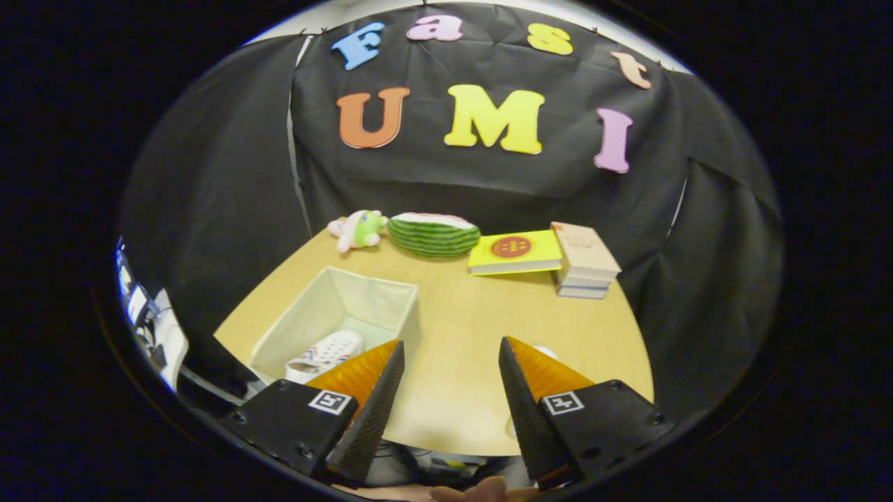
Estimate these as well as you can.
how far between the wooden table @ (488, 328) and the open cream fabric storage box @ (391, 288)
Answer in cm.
Estimated: 25.6 cm.
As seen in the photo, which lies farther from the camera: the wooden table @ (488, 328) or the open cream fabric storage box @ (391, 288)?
the wooden table
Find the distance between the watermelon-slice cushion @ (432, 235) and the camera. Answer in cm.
Somewhere near 63.6 cm.
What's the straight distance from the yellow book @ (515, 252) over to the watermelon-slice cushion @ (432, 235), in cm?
It's about 24.3 cm.
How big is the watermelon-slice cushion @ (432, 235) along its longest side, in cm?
Maybe 27.9 cm.
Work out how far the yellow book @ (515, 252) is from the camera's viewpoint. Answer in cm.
63.3 cm or so.
